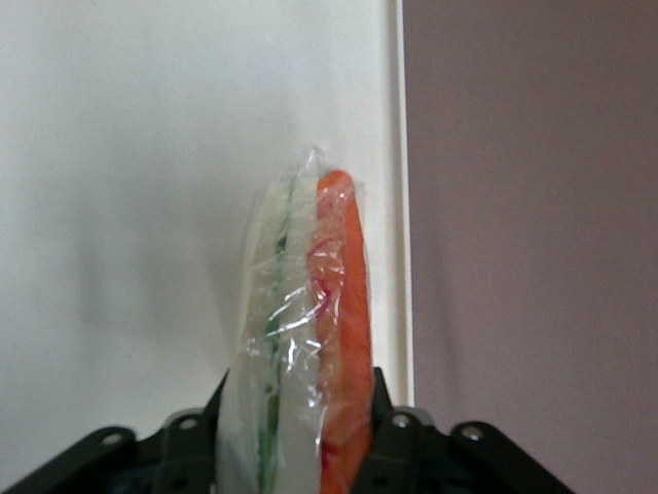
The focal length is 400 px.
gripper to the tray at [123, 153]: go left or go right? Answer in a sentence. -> In the photo, the tray at [123, 153] is found to the left of the gripper.
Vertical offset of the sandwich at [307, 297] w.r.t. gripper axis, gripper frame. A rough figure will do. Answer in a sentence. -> The vertical component of the sandwich at [307, 297]'s offset from the gripper axis, in the wrist image, is 4 centimetres up.
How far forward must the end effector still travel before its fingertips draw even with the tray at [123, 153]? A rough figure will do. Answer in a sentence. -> Along where the gripper points, the separation between its tips and the tray at [123, 153] is 5 centimetres.
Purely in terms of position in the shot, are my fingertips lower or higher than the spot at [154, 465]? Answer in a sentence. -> The fingertips are higher in the shot.
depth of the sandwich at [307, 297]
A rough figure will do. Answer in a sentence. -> The distance from the camera to the sandwich at [307, 297] is 13 centimetres.
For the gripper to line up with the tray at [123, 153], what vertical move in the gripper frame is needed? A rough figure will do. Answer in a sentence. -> Seen from the wrist camera, the tray at [123, 153] sits off the gripper axis vertically, at 9 centimetres up.
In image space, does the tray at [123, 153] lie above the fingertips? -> Yes.
